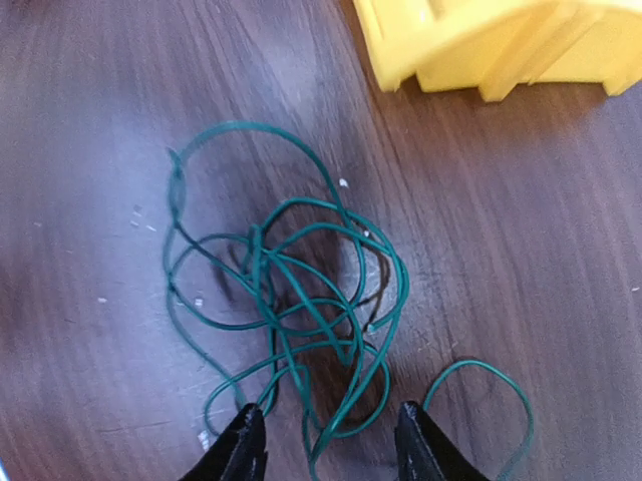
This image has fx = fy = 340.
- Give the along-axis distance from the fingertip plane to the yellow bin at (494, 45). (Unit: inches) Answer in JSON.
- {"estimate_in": 1.9}
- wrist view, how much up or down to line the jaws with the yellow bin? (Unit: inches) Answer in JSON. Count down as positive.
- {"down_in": -4.3}
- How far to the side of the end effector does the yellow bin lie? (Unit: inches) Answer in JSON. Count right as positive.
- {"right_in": 2.2}
